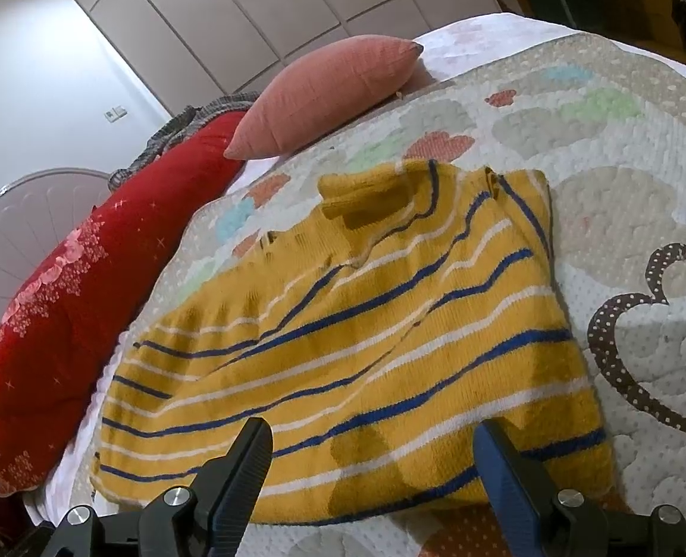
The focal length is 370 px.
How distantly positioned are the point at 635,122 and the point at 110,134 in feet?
7.369

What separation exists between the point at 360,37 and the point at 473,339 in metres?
0.680

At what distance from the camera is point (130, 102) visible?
184.2 cm

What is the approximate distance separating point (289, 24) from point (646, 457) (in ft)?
7.469

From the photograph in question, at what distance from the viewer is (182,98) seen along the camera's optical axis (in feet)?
6.724

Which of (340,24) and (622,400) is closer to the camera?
(622,400)

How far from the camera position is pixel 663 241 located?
14.4 cm

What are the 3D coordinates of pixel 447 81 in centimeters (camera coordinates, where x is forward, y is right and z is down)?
(52.5, 16.2, -33.1)

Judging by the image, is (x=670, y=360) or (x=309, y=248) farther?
(x=309, y=248)

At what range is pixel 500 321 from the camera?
13.3 centimetres

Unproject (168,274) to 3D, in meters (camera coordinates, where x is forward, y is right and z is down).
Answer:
(0.621, -0.319, -0.015)

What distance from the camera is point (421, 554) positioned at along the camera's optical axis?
0.119 metres

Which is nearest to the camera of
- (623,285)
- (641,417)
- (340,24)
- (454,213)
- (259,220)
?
(641,417)

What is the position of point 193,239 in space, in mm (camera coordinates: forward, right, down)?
(662, -287, -81)

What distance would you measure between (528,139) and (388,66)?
35.5 cm

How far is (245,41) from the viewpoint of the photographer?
1794 mm

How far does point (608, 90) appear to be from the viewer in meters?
0.271

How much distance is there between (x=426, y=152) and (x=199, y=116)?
1.105m

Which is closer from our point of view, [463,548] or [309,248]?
[463,548]

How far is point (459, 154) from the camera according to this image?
1.101 feet

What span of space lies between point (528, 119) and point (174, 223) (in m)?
0.654

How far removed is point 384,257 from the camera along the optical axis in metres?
0.209

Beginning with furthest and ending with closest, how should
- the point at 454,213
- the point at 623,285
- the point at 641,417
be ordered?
the point at 454,213, the point at 623,285, the point at 641,417
